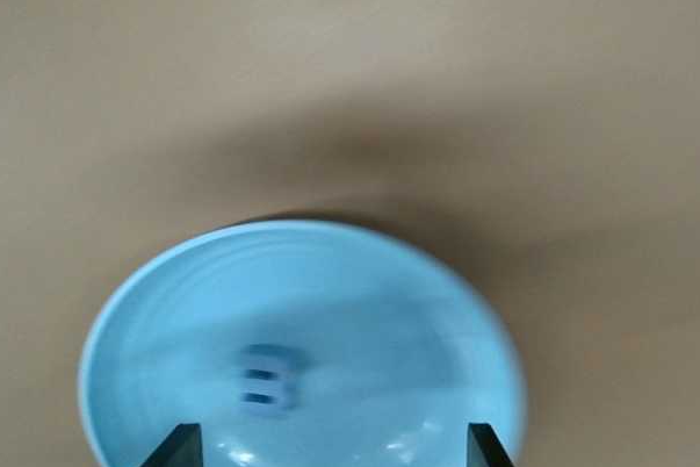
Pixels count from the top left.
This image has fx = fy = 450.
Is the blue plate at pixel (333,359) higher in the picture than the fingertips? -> yes
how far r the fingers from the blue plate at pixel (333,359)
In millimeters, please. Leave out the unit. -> 52
